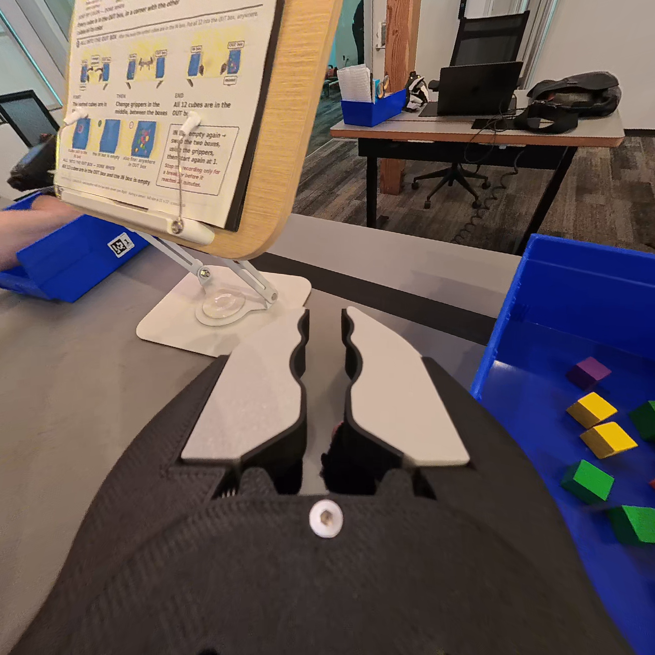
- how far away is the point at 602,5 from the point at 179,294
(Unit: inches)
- roughly 173.8 inches
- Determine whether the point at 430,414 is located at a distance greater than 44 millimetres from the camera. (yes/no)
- Yes
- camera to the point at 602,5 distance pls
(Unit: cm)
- Approximately 246.8 centimetres.
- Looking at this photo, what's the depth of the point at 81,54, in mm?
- Depth: 290 millimetres.
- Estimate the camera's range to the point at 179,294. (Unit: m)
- The depth is 0.437 metres.
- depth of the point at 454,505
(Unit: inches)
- I'd estimate 2.2 inches.
